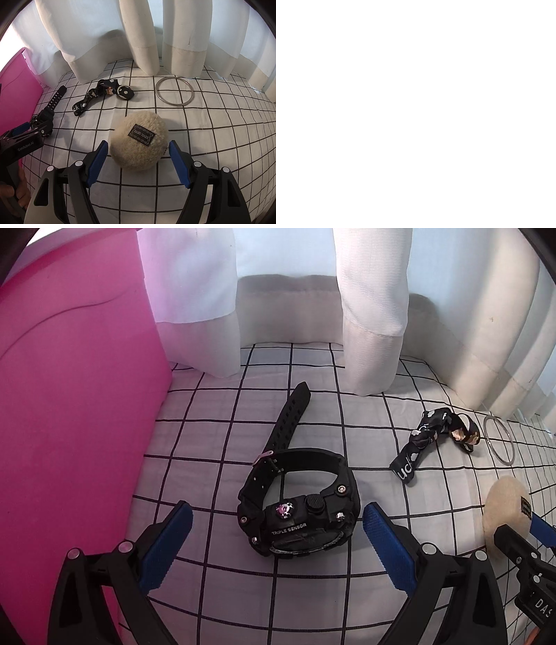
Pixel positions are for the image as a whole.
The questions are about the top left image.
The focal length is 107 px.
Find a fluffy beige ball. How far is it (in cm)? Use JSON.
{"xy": [139, 141], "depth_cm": 10.3}
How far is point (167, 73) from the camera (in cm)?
20.8
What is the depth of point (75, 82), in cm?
23.4
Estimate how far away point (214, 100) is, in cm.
16.5
